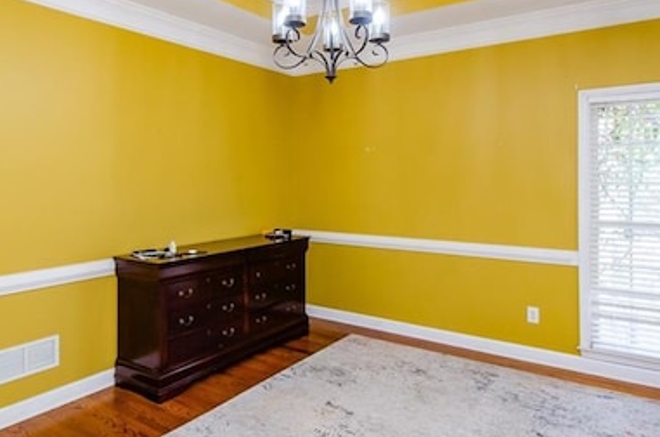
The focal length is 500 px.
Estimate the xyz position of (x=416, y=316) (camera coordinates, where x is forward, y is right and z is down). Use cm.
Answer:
(459, 76, 85)

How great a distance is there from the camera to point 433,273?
175 inches

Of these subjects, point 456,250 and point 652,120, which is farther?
point 456,250

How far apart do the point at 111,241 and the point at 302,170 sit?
2.18 metres

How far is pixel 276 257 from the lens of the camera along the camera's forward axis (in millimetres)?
4324

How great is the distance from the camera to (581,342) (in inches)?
152

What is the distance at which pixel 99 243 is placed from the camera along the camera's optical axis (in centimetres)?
340

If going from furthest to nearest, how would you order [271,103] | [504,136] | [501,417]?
1. [271,103]
2. [504,136]
3. [501,417]

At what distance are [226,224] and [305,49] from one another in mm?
1770

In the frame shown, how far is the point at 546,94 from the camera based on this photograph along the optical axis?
149 inches

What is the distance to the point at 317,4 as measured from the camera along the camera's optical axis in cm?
382

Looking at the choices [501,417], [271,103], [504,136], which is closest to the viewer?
[501,417]

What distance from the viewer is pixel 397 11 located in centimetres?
365

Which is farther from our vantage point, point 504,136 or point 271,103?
point 271,103

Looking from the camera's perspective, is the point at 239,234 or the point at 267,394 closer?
the point at 267,394

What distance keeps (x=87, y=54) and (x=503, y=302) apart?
11.8 feet

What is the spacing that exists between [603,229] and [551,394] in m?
1.22

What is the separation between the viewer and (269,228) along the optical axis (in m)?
5.02

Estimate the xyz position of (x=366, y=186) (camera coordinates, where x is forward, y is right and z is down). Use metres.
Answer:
(4.75, 0.34, -0.32)

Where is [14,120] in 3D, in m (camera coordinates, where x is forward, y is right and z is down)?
(2.85, -1.88, -0.59)

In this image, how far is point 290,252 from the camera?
4485 millimetres

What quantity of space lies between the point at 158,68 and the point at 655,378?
4192 millimetres

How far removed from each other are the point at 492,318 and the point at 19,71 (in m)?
3.84
